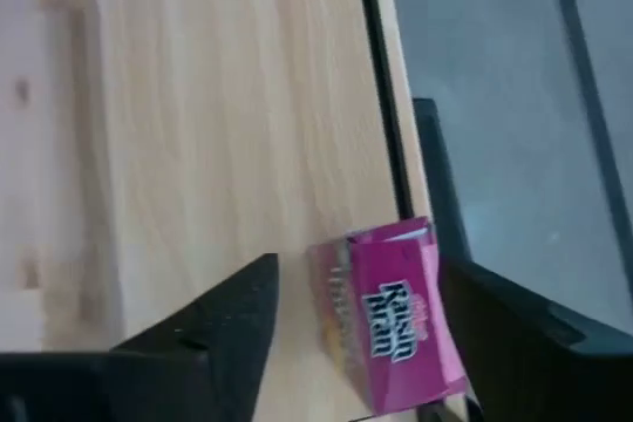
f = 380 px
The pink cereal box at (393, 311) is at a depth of six inches.
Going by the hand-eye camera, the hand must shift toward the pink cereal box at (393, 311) down.
